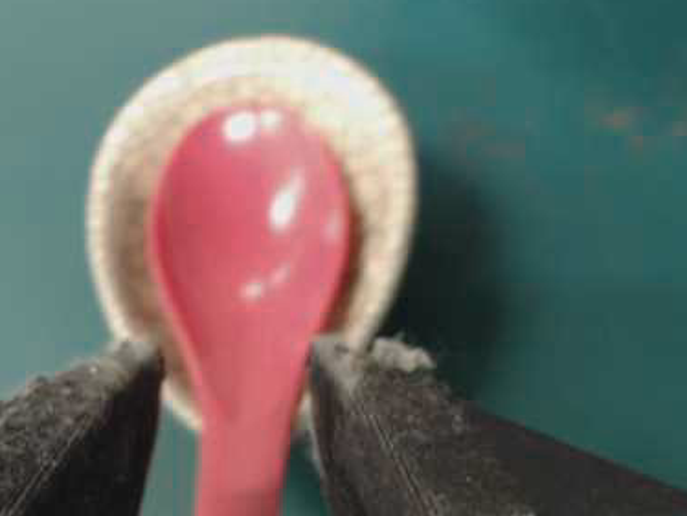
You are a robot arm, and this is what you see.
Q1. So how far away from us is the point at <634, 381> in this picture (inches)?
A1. about 8.9 in

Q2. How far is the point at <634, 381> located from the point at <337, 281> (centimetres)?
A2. about 5.8 cm

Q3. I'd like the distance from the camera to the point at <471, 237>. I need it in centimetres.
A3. about 24.9 cm

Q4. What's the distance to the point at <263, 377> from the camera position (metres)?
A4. about 0.201 m

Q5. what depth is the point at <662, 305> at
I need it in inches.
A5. about 9.2 in

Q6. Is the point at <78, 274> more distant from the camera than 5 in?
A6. yes

